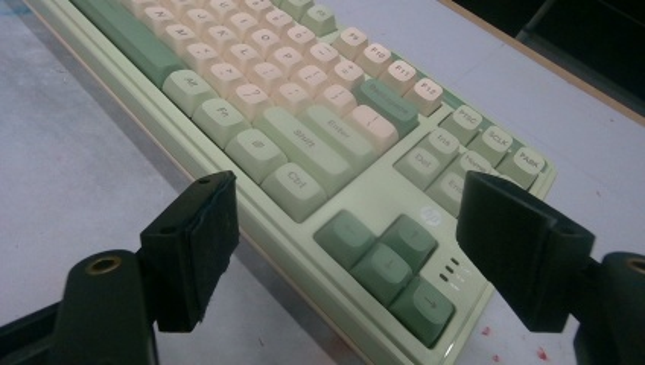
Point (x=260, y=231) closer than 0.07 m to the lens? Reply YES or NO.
NO
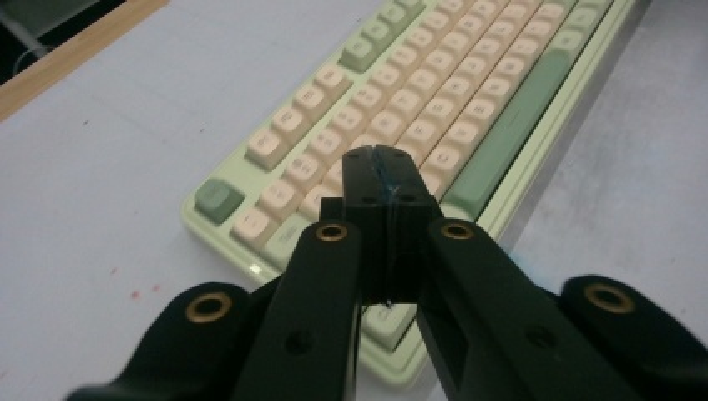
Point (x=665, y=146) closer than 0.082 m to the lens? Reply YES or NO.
NO
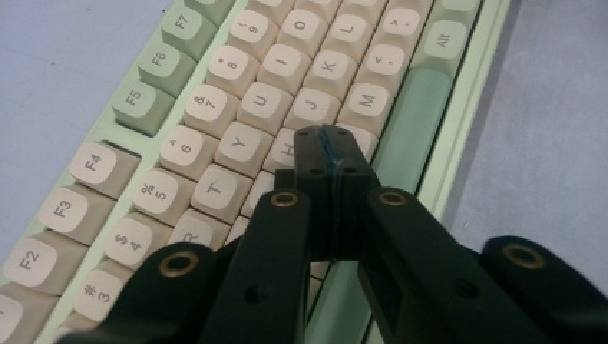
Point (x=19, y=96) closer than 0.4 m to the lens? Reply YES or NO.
YES
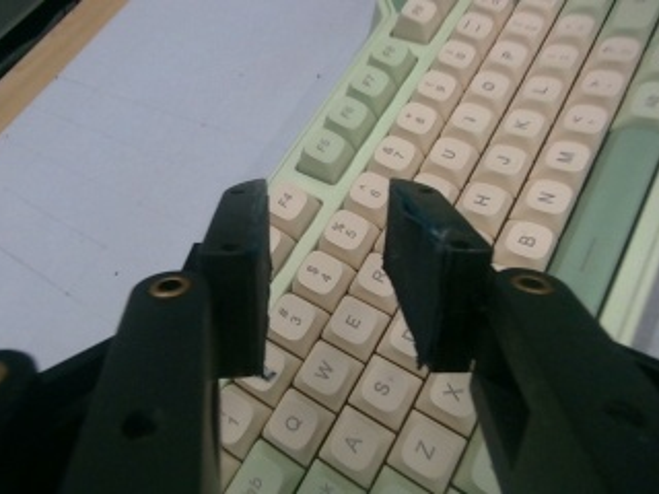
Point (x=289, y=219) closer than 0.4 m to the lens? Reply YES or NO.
YES
